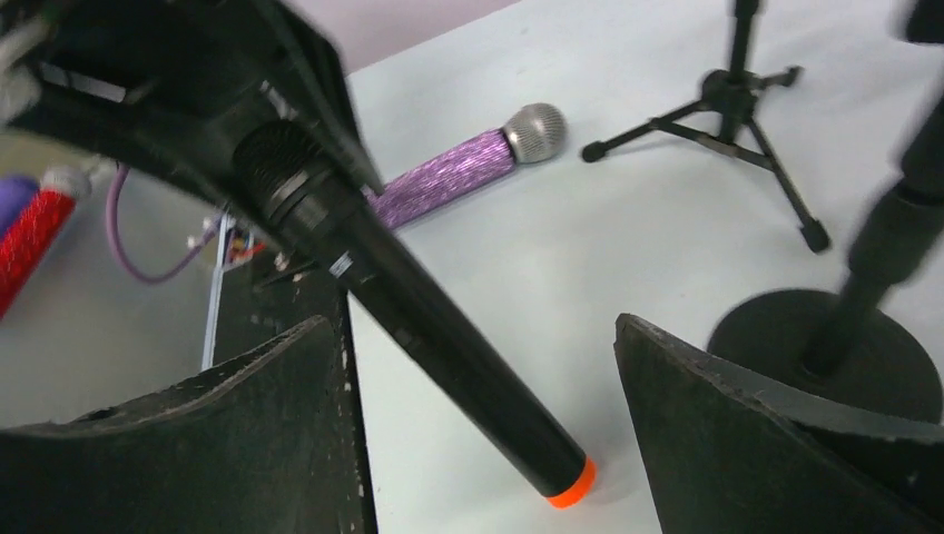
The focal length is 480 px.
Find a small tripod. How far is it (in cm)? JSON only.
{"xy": [733, 88], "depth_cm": 33.1}
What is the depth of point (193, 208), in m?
0.565
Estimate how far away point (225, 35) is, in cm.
16.7
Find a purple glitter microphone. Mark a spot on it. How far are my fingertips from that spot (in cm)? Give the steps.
Where the fingertips would meet: at (474, 324), depth ~ 14.9 cm
Purple glitter microphone: at (525, 141), depth ~ 41.4 cm
Forward = object depth - fingertip depth = 41.4 - 14.9 = 26.5 cm
Right of the fingertips ~ 4.4 cm
Down from the fingertips ~ -12.7 cm
Distance = sqrt(forward**2 + right**2 + down**2) = sqrt(26.5**2 + 4.4**2 + (-12.7)**2) = 29.7 cm
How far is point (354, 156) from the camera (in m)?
0.219
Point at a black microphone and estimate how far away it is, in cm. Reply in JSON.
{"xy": [316, 210], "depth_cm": 21.4}
